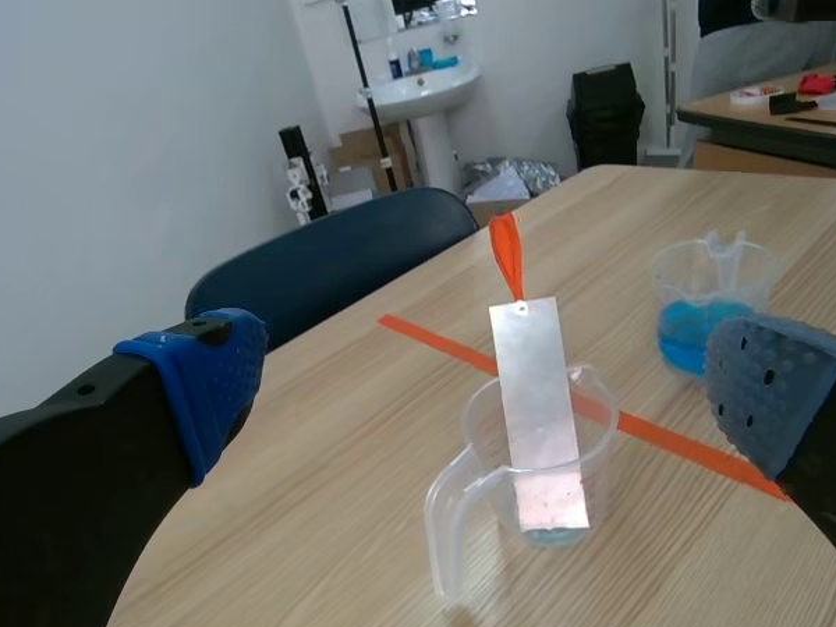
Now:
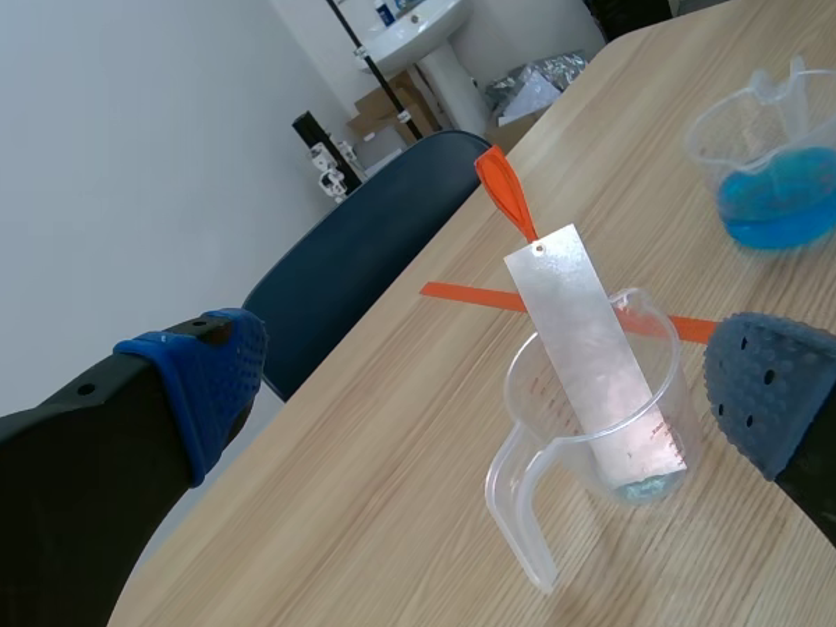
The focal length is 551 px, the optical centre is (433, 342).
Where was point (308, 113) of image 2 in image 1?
[298, 127]
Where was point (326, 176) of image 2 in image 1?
[296, 190]
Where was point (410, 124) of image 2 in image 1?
[388, 171]
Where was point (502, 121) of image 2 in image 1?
[470, 199]
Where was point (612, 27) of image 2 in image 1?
[588, 154]
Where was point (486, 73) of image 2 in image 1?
[469, 152]
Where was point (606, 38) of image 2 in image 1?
[581, 161]
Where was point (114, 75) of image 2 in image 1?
[124, 23]
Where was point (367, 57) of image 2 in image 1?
[369, 99]
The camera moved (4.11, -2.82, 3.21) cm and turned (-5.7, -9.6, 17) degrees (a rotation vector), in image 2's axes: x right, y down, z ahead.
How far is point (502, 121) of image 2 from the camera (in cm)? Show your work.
Match in image 1: (470, 199)
Lens distortion: small
Without the rotation = (470, 199) rotated by (5.7, 9.6, -17) degrees = (511, 117)
Shift in x = 511 - 502 = 9 px, too small to triangulate
Estimated depth ~ 243.3 cm
